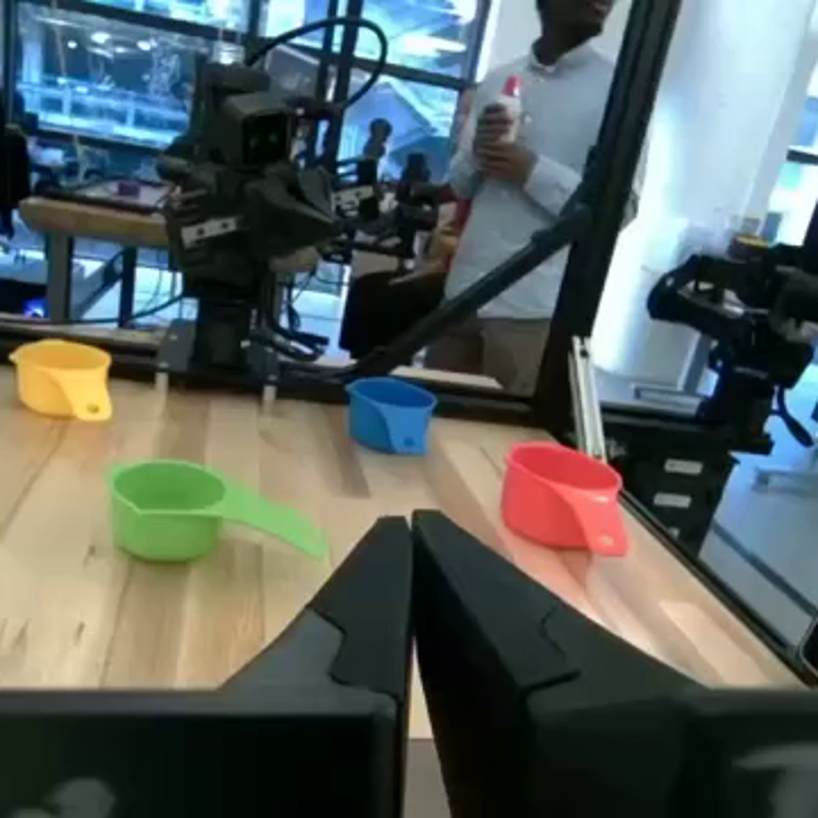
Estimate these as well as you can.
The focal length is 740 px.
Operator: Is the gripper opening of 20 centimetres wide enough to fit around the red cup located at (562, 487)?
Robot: yes
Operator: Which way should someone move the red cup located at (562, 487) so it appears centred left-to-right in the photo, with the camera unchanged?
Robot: left
